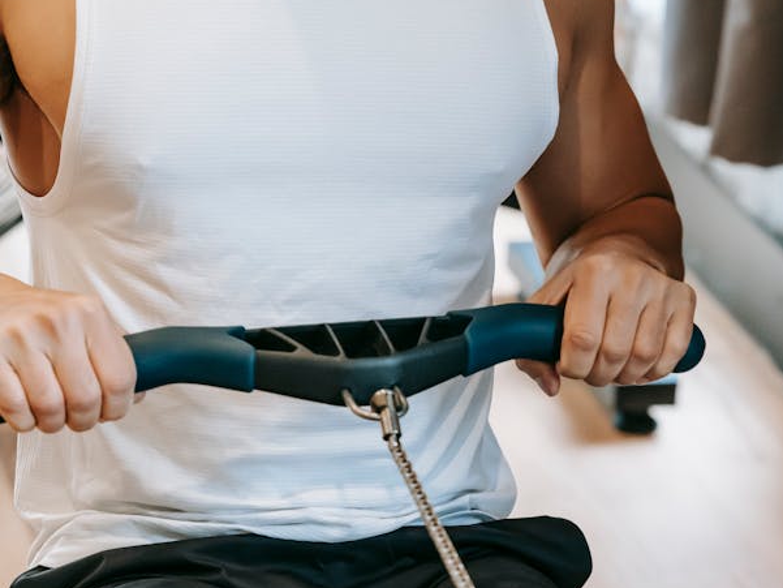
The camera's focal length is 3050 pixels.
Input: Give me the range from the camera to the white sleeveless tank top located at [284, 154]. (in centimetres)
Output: Approximately 191.7 centimetres.
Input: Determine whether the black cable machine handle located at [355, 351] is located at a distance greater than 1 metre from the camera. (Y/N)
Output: Y
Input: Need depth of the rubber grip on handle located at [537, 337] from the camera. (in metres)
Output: About 1.874 metres.
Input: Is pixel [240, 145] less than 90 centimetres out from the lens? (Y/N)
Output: N
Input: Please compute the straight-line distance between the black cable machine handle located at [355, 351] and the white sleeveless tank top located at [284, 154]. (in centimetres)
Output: It's about 16.1 centimetres.
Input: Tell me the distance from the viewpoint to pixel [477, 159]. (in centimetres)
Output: It's roughly 197.9 centimetres from the lens.
